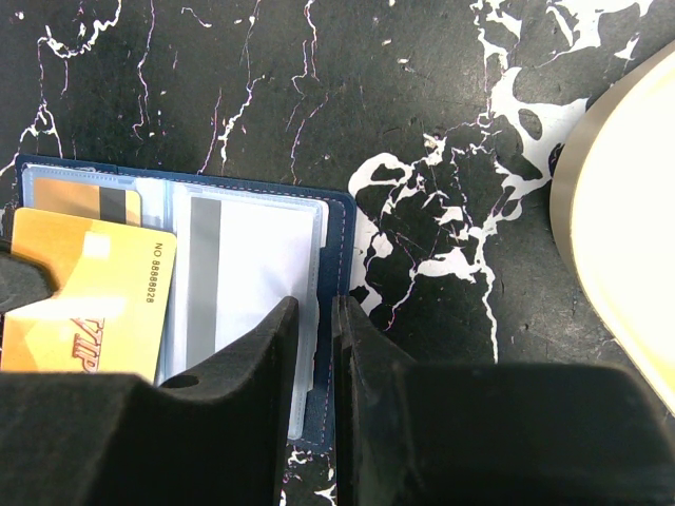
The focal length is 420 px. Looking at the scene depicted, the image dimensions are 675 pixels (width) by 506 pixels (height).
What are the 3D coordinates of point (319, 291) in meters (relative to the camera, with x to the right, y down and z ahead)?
(-0.007, 0.013, 0.151)

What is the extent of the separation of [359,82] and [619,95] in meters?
0.075

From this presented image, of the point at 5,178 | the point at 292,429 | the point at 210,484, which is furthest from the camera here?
the point at 5,178

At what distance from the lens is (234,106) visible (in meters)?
0.149

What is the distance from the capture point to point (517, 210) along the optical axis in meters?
0.128

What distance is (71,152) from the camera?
17.6 cm

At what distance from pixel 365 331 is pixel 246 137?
0.284 feet

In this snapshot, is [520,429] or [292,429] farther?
[292,429]

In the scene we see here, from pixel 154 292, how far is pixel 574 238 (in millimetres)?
144

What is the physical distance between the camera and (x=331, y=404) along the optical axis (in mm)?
162

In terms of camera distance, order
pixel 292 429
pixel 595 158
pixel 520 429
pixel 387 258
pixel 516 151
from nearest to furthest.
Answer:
pixel 520 429, pixel 595 158, pixel 516 151, pixel 387 258, pixel 292 429

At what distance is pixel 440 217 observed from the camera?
0.136 m

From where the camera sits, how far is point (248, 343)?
96 mm

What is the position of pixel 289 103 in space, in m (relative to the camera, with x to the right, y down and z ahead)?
(-0.017, -0.053, 0.142)

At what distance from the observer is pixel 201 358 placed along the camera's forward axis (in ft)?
0.561

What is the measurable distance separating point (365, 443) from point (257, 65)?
13.0cm

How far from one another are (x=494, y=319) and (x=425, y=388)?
0.368ft

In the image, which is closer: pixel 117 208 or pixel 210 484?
pixel 210 484

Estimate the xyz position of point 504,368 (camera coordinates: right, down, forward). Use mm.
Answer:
(14, 9, 35)

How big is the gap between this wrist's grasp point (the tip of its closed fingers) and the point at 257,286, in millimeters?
24

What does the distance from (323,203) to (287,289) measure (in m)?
0.035

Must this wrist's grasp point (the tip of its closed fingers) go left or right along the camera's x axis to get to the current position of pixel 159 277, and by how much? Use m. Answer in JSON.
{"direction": "left", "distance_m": 0.062}

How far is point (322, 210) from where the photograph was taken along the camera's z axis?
0.479 ft

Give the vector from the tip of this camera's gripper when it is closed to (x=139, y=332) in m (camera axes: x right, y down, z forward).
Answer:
(-0.071, 0.013, 0.015)

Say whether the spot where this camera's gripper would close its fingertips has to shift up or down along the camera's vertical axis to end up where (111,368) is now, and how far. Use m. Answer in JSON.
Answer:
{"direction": "down", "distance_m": 0.028}

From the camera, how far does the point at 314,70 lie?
0.449 feet

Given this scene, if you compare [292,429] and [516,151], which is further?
[292,429]
